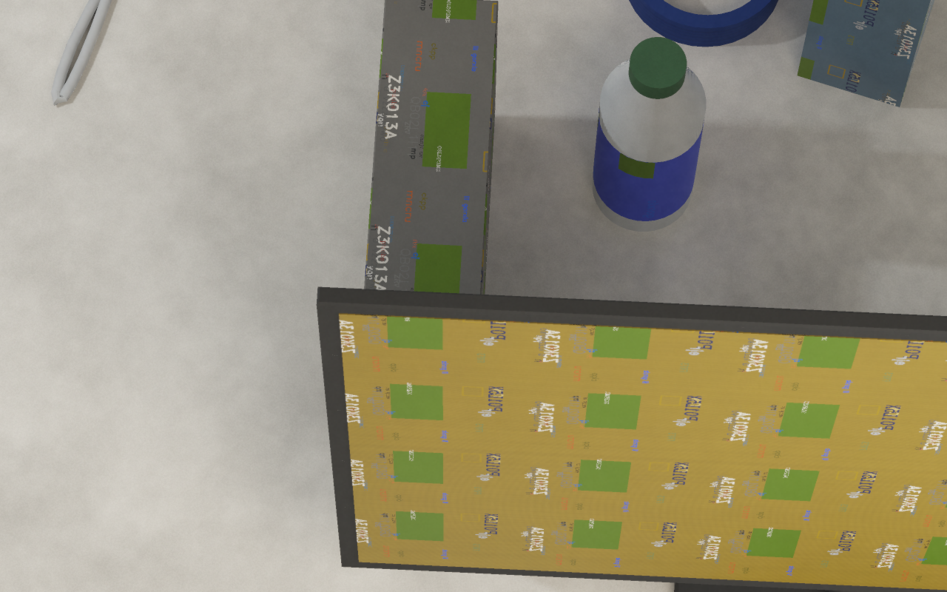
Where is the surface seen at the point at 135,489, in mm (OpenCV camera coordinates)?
(-185, 106, 1836)

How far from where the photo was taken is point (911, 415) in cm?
145.7

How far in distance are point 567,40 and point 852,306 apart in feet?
0.751

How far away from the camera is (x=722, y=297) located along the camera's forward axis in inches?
74.09

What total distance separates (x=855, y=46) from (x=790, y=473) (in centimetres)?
41.5

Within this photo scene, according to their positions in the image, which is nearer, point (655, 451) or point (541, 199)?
point (655, 451)

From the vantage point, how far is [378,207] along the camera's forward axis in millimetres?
1741

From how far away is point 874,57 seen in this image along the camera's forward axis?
188.2 centimetres

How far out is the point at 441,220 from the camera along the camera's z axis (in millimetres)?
1739

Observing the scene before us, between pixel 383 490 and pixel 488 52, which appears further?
pixel 488 52

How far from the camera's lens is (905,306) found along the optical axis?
6.169 ft

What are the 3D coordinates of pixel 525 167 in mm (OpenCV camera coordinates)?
(30, -73, 1911)

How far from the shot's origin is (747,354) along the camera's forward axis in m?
1.400

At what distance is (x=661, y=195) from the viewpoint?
6.079ft

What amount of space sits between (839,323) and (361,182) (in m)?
0.582

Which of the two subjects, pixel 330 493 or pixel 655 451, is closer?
pixel 655 451

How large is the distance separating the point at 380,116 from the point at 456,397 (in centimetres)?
33.1
